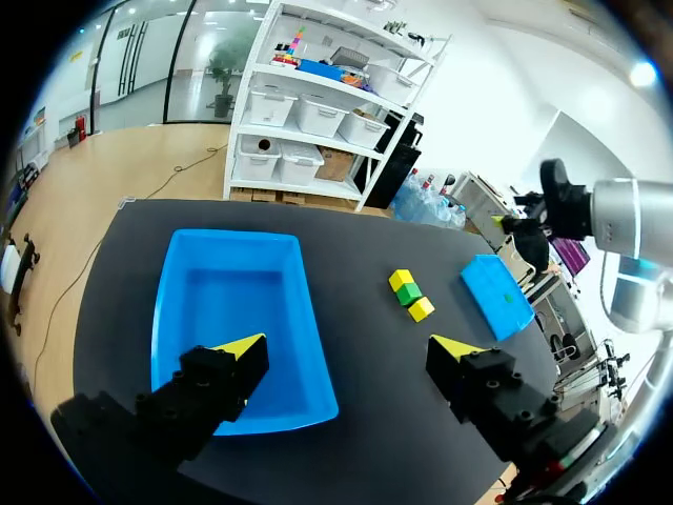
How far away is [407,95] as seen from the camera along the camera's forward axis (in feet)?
3.93

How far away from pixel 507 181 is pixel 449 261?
3.18 m

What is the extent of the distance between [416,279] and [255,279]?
0.32 m

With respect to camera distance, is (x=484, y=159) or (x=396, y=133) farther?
(x=484, y=159)

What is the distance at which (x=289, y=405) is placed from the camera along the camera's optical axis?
0.692 ft

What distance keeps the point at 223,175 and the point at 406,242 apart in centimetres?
164.8

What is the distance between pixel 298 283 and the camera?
258 mm

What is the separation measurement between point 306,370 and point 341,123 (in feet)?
5.43

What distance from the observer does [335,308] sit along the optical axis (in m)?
0.33

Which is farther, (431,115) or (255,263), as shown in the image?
(431,115)

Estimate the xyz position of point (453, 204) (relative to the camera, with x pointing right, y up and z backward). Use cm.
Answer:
(105.7, 52.0, -197.1)

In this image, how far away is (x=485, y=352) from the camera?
0.08 meters

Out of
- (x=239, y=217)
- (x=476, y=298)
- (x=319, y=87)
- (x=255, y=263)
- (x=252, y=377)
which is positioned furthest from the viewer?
(x=319, y=87)

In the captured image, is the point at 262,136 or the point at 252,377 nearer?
the point at 252,377

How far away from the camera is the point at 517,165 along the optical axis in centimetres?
243.2

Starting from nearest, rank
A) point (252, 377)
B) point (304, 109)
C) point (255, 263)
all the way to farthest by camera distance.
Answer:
1. point (252, 377)
2. point (255, 263)
3. point (304, 109)

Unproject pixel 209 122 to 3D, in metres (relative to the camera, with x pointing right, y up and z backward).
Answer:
(-1.723, 1.693, -2.006)

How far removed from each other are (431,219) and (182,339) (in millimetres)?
1902

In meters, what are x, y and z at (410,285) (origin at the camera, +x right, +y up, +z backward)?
(0.115, -0.051, -0.387)

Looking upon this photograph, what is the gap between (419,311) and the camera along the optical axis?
1.212ft

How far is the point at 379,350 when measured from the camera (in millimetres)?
309

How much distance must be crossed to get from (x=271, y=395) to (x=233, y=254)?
0.19 metres

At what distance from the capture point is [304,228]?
421 millimetres
